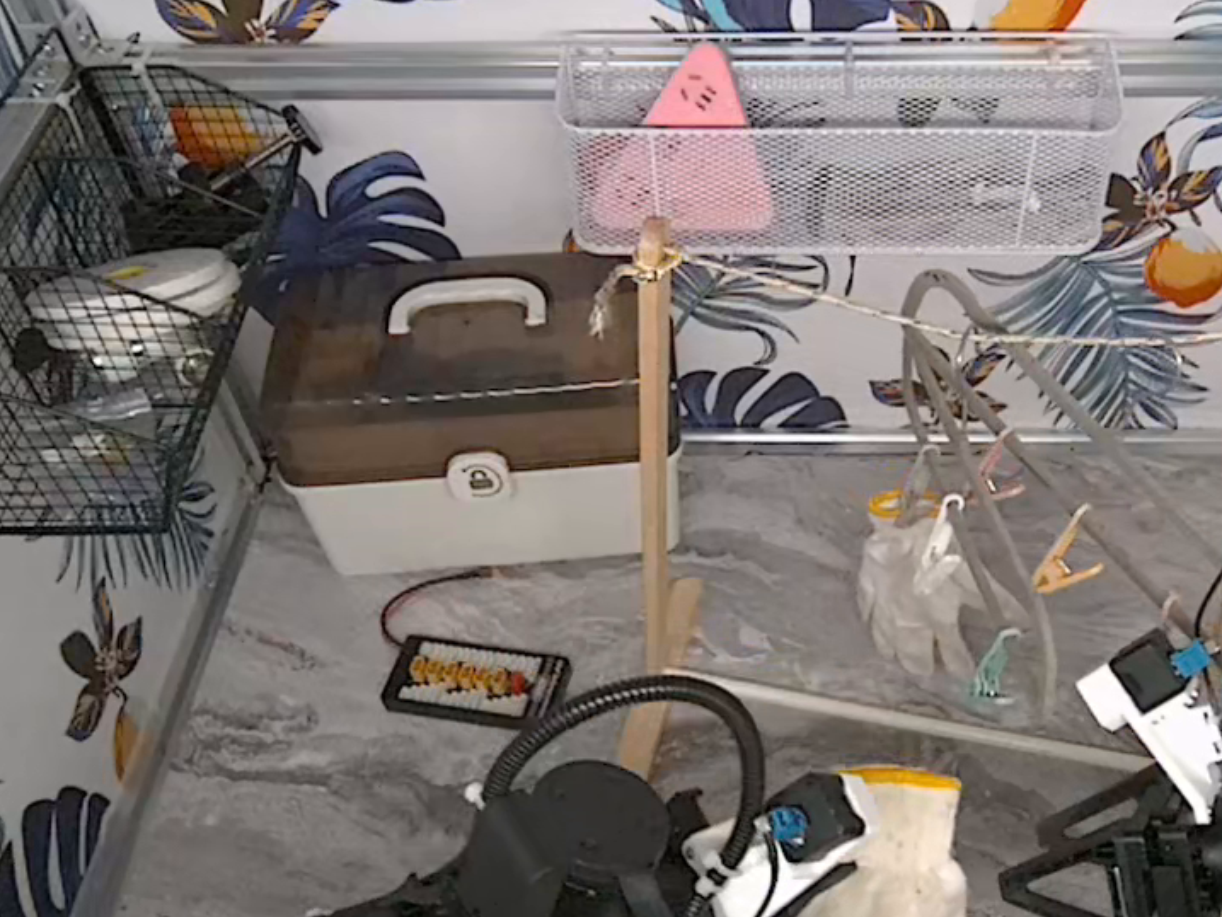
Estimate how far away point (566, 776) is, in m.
0.511
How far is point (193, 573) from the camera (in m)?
1.180
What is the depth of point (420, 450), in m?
1.013
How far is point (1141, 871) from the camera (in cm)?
59.8
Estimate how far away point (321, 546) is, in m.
1.096
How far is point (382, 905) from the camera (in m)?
0.530
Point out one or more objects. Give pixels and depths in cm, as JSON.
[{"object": "white object in basket", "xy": [138, 314], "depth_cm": 81.6}, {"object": "black wire basket", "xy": [58, 346], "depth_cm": 83.0}, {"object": "brown lidded storage box", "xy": [437, 408], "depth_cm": 97.3}]
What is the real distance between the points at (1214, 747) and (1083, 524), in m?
0.201
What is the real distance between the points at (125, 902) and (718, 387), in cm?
67.3
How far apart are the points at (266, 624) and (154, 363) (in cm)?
30.4
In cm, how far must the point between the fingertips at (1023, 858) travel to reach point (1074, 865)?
6.6
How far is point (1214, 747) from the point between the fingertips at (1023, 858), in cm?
12.2
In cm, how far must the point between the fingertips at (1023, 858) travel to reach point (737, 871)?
20.5
